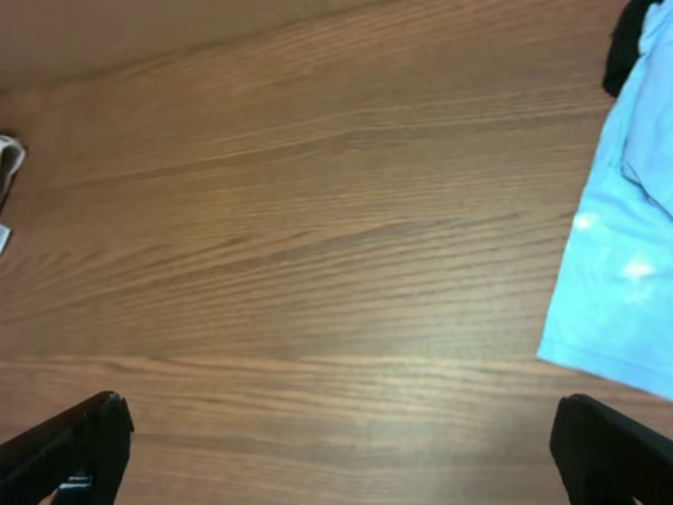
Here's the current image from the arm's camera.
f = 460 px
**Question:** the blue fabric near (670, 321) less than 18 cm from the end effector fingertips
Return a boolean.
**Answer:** False

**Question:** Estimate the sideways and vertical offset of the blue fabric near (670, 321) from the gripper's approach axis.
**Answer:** Right 24.1 cm, down 11.4 cm

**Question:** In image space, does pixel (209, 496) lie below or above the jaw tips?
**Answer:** Below

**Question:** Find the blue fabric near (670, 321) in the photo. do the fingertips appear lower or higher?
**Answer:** Lower

